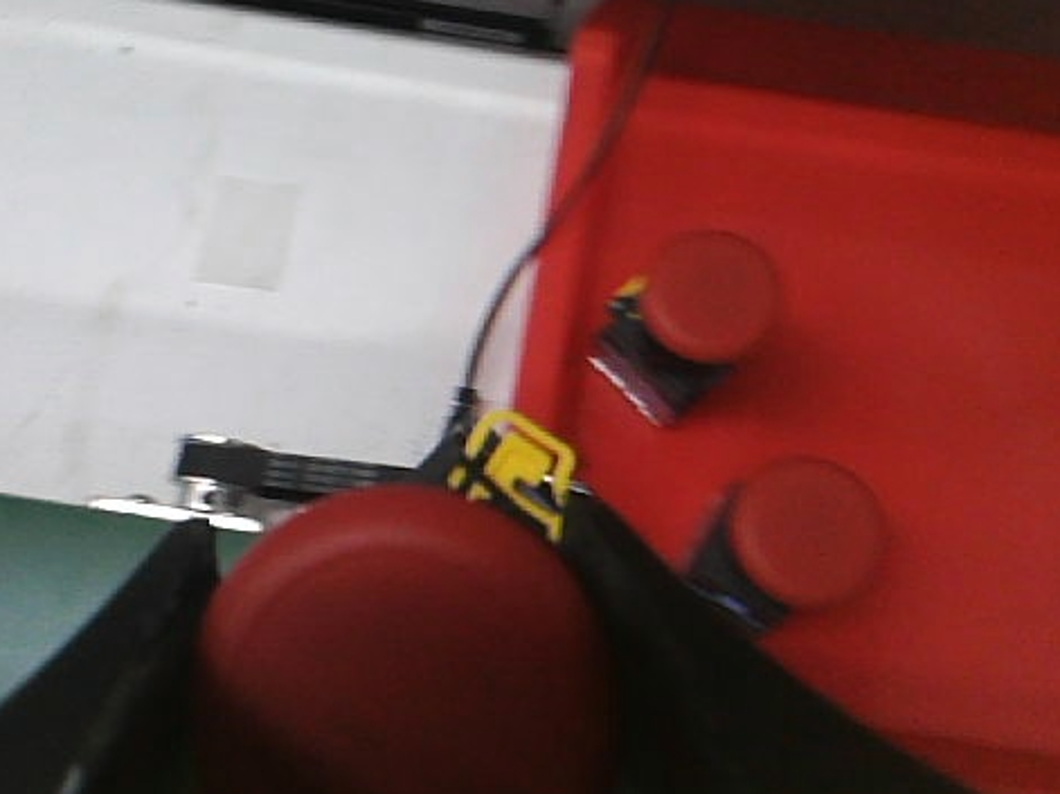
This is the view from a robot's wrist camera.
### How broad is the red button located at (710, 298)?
Roughly 1.4 in.

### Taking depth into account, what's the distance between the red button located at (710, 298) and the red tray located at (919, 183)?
Roughly 5.6 in.

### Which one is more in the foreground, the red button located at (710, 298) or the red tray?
The red button.

